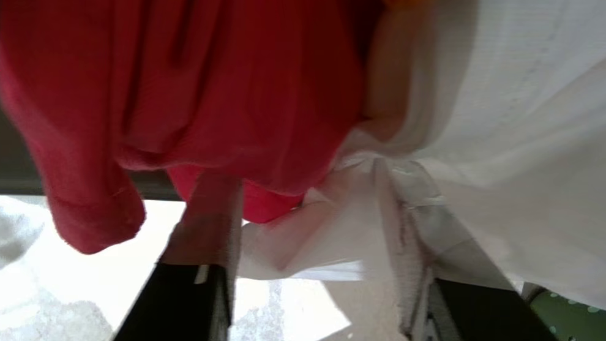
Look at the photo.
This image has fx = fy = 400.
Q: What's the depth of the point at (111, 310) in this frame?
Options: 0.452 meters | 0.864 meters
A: 0.452 meters
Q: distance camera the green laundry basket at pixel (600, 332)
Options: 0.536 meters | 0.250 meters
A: 0.536 meters
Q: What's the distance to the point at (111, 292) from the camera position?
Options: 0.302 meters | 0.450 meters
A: 0.450 meters
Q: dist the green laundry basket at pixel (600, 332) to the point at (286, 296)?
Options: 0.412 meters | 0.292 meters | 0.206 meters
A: 0.412 meters
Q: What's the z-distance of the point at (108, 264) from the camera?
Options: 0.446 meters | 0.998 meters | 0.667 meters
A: 0.446 meters
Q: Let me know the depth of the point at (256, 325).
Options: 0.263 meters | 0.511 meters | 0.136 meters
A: 0.511 meters
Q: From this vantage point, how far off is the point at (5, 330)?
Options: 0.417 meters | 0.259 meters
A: 0.417 meters
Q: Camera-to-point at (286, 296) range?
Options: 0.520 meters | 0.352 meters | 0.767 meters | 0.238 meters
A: 0.520 meters
